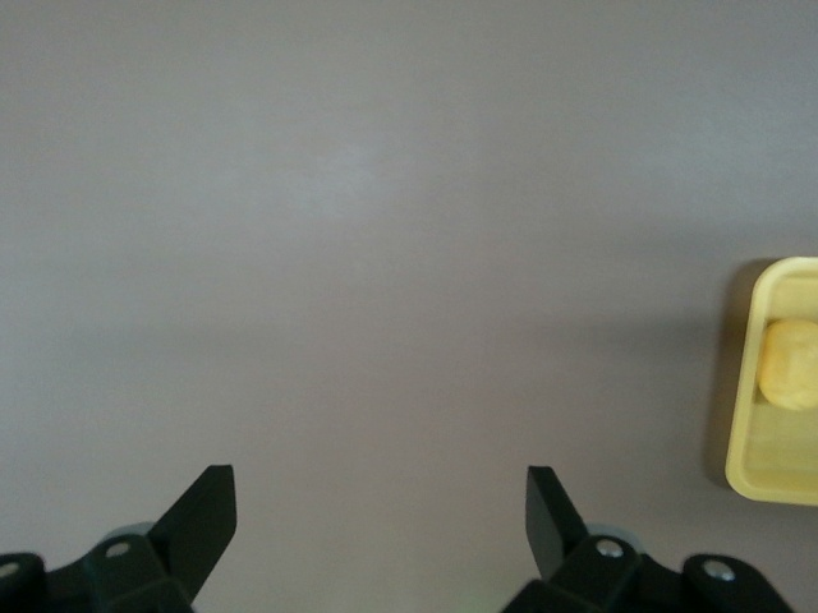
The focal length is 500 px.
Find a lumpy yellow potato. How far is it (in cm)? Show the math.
Position in the image: (787, 364)
Edge pixels: (787, 319), (787, 408)
Apparent size = 408 - 319 = 89 px
Actual size ≈ 8.9 cm
Distance from the camera = focal length * actual size / apparent size = 500 * 8.9 / 89 = 50.0 cm
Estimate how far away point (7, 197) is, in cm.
63.2
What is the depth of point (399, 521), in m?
0.633
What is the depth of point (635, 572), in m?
0.098
